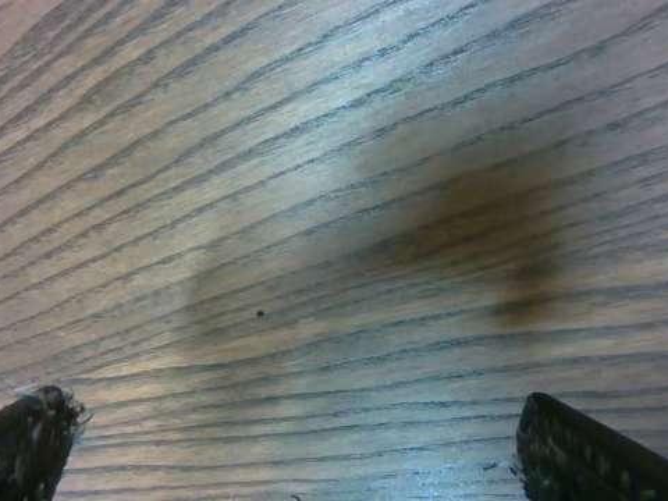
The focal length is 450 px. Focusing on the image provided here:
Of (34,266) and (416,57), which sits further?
(34,266)

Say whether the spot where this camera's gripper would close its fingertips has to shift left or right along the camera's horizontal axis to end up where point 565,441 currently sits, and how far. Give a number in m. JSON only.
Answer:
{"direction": "right", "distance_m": 0.048}

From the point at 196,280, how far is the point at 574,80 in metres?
0.12

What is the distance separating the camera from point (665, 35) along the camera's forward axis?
4.11 inches

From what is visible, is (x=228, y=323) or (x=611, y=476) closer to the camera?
(x=611, y=476)

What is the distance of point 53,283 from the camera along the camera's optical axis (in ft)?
0.49

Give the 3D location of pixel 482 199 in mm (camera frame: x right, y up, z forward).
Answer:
(38, 13, 118)

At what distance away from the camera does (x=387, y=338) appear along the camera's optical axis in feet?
0.43

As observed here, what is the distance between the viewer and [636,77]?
10.7 cm

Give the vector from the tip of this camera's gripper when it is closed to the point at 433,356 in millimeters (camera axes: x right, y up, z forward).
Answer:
(35, 4, 35)

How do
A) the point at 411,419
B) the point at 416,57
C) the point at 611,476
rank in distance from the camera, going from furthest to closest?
the point at 411,419 → the point at 416,57 → the point at 611,476

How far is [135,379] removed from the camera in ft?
0.49

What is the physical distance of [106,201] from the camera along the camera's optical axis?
0.456 ft

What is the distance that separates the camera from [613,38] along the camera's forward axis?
10.6cm

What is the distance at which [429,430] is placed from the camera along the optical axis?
0.13 meters

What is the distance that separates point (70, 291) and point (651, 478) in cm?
15.9

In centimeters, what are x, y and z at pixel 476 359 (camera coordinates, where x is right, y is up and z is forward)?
(3.9, -3.0, 12.7)

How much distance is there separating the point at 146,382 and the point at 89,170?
0.07 meters

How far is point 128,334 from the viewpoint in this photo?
14.8cm

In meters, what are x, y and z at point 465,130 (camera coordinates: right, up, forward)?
(0.033, 0.030, 0.116)

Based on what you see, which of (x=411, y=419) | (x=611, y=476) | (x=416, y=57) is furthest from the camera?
(x=411, y=419)

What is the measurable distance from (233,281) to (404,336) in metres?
0.05

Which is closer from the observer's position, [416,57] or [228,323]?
[416,57]

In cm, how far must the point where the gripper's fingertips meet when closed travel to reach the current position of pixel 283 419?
5.3

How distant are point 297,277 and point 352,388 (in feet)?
0.12

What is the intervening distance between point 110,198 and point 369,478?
120 mm

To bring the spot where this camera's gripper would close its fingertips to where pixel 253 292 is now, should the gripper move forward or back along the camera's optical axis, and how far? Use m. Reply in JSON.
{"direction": "forward", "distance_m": 0.041}
